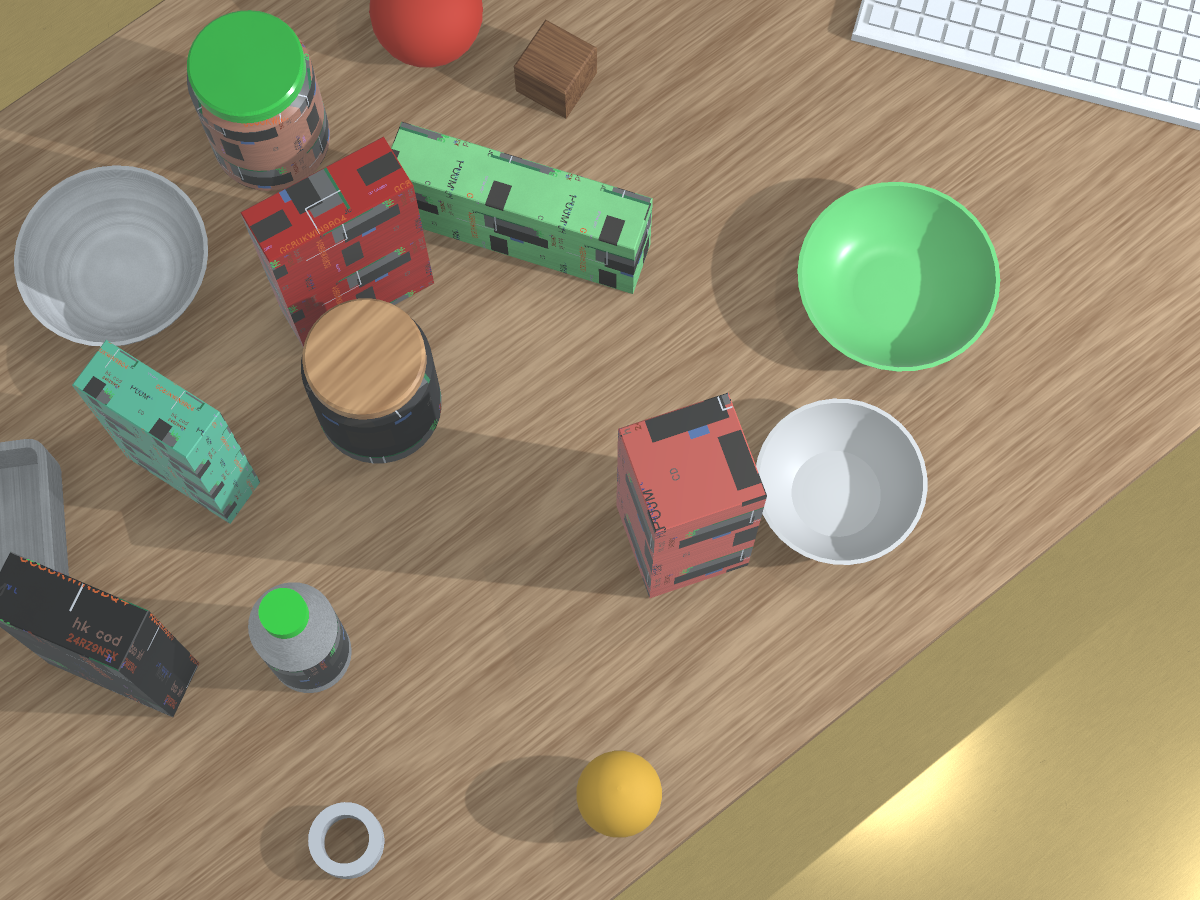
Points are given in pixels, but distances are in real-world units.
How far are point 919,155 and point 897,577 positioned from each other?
0.318 meters

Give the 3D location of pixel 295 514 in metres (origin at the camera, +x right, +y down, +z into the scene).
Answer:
(-0.213, 0.045, 1.503)

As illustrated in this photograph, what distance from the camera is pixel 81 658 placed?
4.340 feet

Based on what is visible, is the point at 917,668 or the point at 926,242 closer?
the point at 926,242

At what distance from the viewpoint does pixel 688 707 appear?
4.804 ft

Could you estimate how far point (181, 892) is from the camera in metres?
1.430

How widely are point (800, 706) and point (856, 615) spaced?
7.5 cm

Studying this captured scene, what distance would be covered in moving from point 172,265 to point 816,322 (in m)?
0.464

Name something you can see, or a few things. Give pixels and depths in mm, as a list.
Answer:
- jar (258,100): 1454 mm

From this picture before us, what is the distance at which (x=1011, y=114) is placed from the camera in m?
1.588

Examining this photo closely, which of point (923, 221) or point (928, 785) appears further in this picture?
point (928, 785)

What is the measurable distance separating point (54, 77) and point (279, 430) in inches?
12.88

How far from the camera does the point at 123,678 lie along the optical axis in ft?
4.372

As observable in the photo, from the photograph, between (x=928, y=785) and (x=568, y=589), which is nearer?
(x=568, y=589)

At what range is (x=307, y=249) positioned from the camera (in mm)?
1381

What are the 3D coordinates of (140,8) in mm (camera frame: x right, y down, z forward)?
(-525, -505, 2460)

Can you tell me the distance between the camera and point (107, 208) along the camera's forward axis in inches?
61.20

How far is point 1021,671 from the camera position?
2.242 metres
